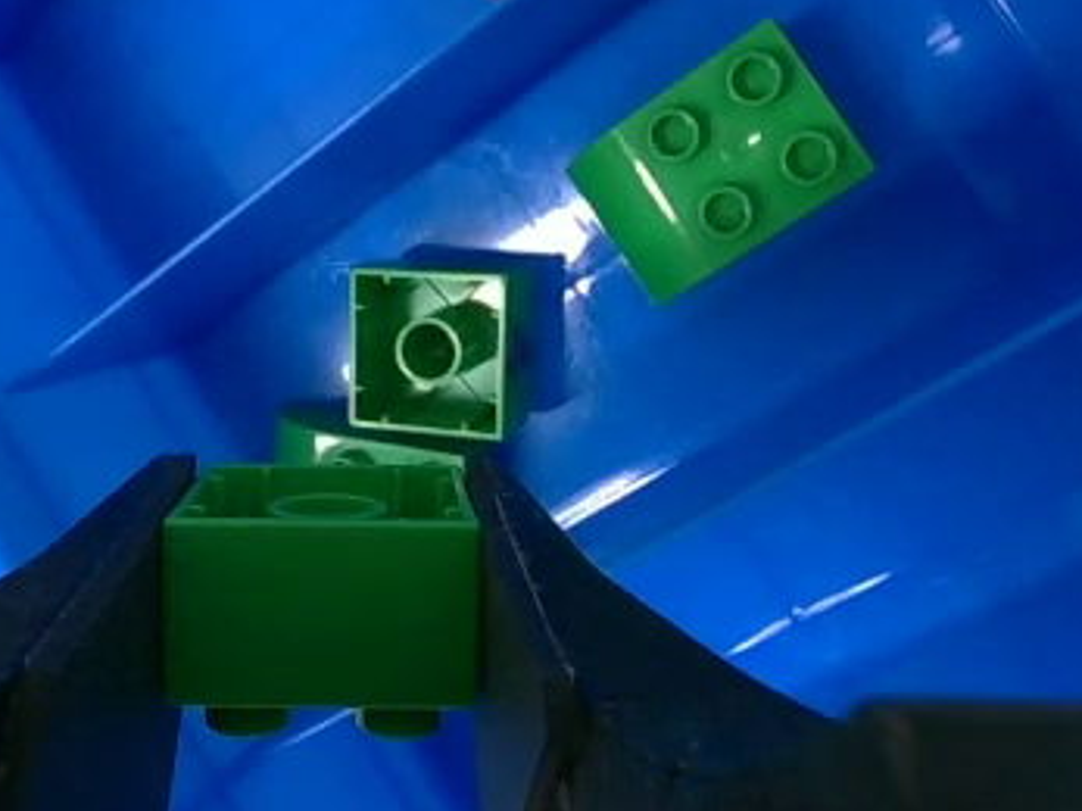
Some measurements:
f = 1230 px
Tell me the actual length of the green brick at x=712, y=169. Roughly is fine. 45 millimetres
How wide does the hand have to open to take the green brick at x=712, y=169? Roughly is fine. 31 millimetres
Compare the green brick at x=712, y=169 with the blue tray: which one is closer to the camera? the green brick
